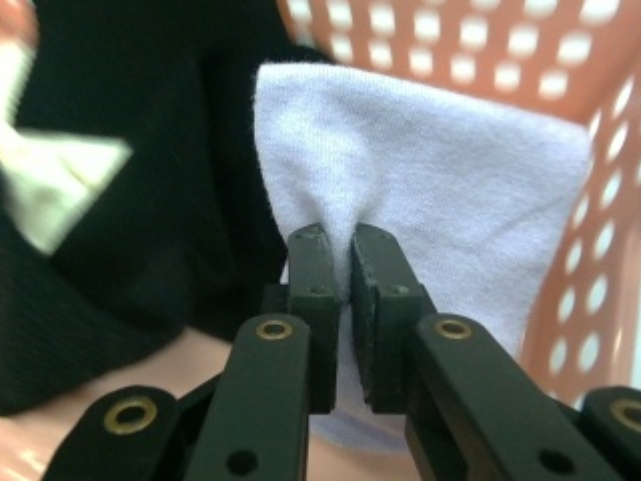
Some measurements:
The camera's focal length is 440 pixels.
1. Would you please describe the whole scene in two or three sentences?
A dark two-jawed gripper reaches into an orange-pink plastic basket with perforated sides and pinches a pale lilac piece of fabric. To the left lies a black cloth, with something pale yellowish-green beside it.
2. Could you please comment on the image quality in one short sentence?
The image is somewhat soft and grainy, with bright light coming through the holes in the basket.
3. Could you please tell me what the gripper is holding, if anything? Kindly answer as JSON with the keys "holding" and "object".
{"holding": true, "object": "pale lilac cloth"}
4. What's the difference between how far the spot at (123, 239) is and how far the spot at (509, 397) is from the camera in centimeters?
about 7.3 centimetres
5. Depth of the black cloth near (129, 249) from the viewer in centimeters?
about 13.1 centimetres
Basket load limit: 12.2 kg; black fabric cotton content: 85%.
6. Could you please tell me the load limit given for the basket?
The basket's load limit is given as 12.2 kg.
